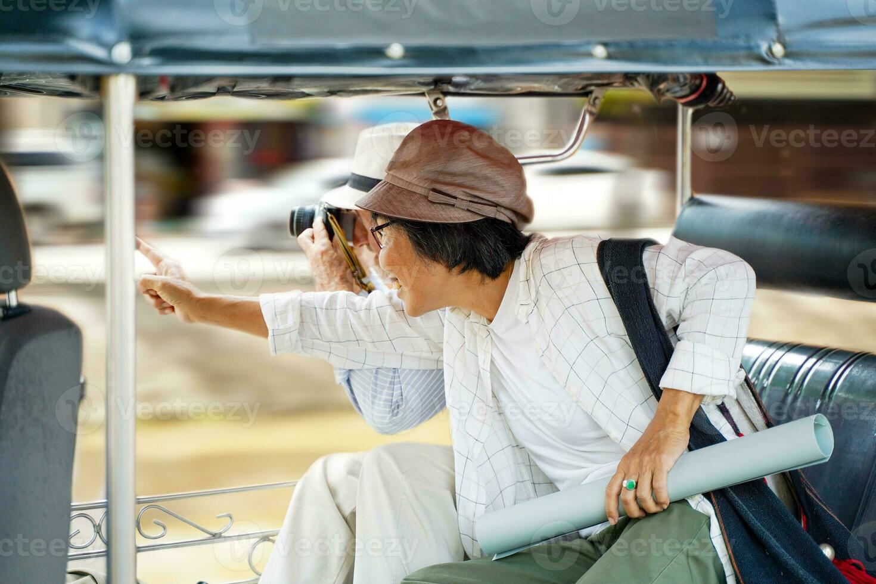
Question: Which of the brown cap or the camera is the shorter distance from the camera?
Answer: The brown cap.

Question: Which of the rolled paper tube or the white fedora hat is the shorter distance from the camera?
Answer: The rolled paper tube.

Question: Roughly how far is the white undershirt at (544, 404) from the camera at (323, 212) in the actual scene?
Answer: 62cm.

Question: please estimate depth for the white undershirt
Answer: 216cm.

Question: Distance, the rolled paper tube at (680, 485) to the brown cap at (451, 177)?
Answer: 57cm.

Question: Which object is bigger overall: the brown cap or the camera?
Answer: The brown cap.

